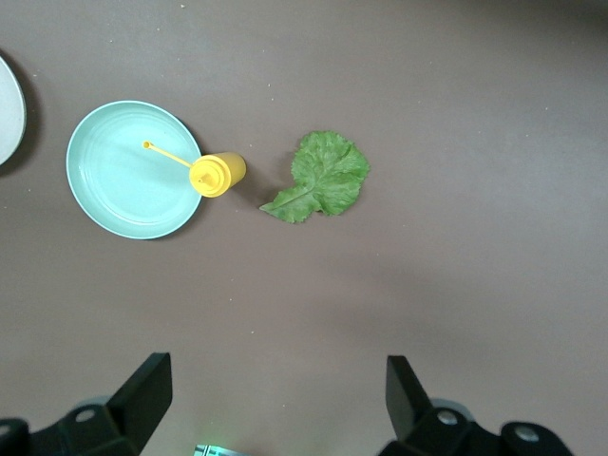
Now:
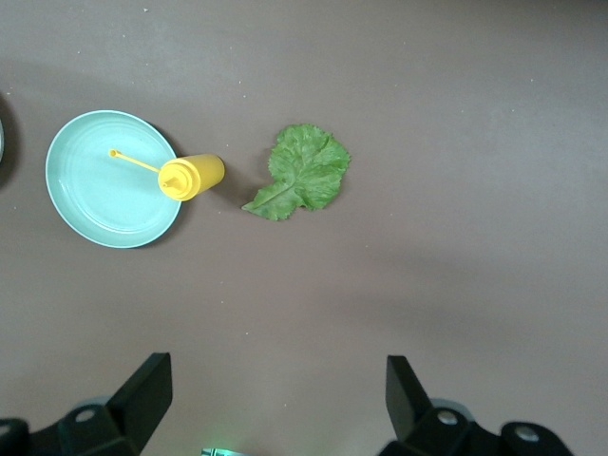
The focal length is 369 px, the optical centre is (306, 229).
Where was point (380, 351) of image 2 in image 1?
[378, 358]
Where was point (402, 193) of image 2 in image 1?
[416, 205]
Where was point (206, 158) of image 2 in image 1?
[231, 156]
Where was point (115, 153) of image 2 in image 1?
[148, 144]
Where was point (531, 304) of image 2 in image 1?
[528, 321]
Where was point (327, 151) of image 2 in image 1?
[348, 159]
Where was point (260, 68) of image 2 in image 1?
[290, 74]
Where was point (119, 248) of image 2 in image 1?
[132, 239]
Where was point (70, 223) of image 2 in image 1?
[86, 210]
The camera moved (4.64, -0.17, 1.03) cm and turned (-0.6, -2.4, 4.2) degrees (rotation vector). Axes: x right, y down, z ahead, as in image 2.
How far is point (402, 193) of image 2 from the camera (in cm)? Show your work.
In image 1: (416, 205)
Lens distortion: small
With the camera's turn undone = (416, 205) rotated by (0.6, 2.4, -4.2) degrees = (431, 192)
Shift in x = 431 − 402 = 29 px
Pixels from centre = 431 − 306 = 125 px
Depth = (focal length × move right − pixels from centre × move ahead) / shift = (369 × 4.64 − 125 × 1.03) / 29 = (1712.16 − 128.75) / 29 = 1583.41 / 29 = 54.6 cm
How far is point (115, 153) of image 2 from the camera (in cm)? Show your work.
In image 1: (148, 144)
Lens distortion: small
With the camera's turn undone = (148, 144) rotated by (0.6, 2.4, -4.2) degrees = (160, 152)
Shift in x = 160 − 115 = 45 px
Pixels from centre = 160 − 306 = -146 px
Depth = (focal length × move right − pixels from centre × move ahead) / shift = (369 × 4.64 − (-146) × 1.03) / 45 = (1712.16 − (-150.38)) / 45 = 1862.54 / 45 = 41.4 cm
